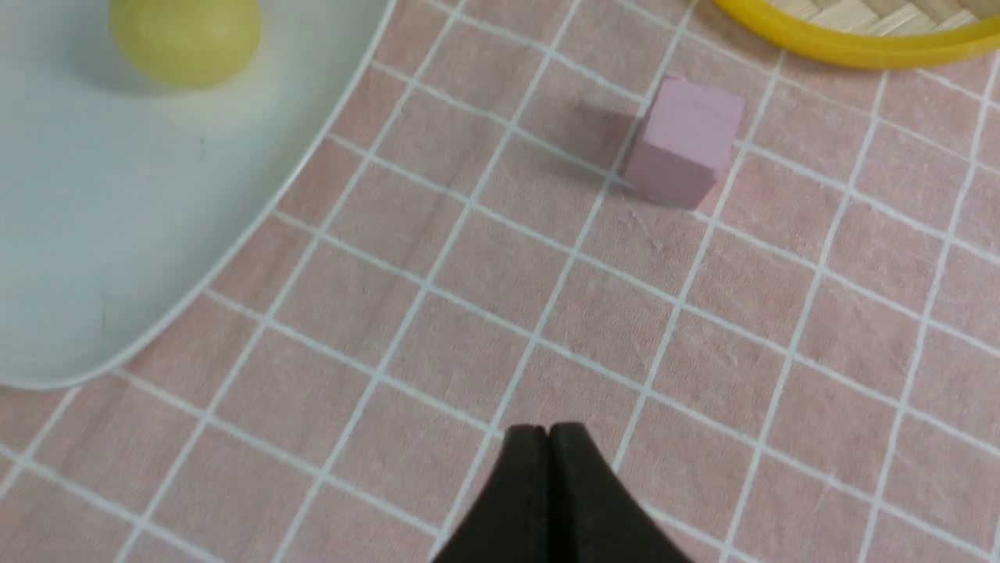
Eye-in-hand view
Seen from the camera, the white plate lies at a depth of 27.7cm.
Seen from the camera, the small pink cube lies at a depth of 27.5cm.
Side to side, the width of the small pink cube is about 3.8cm.
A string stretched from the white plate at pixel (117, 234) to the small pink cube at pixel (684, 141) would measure 22.3cm.
